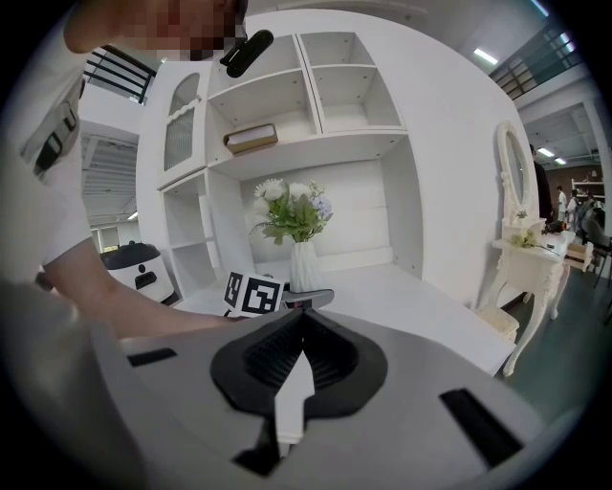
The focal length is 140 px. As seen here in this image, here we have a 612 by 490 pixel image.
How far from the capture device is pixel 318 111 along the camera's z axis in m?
0.368

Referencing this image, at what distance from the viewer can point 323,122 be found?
1.229 ft

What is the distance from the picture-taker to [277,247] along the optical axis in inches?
27.95

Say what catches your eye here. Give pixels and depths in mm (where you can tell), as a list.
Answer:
- white dressing table (521, 259)
- book (252, 138): 358 mm

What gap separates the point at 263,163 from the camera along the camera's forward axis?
19.97 inches

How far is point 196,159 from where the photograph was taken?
0.399 meters

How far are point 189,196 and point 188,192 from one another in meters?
0.063

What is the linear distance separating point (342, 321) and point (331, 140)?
49.5 cm

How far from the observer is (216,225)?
1.494 ft

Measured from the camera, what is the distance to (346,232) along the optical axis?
0.680 meters

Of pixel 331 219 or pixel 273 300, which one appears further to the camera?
pixel 331 219

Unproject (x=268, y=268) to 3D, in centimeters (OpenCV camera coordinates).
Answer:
(-19.8, 13.9, 71.1)

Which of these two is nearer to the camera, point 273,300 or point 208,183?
point 273,300

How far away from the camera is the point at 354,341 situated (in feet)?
0.204

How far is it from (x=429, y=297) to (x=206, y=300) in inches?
31.54

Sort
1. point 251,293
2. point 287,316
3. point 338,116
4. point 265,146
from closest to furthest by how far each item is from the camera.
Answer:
point 287,316
point 251,293
point 265,146
point 338,116

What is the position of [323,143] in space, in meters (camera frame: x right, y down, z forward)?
(0.054, -0.321, 0.419)

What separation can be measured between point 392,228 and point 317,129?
522 millimetres
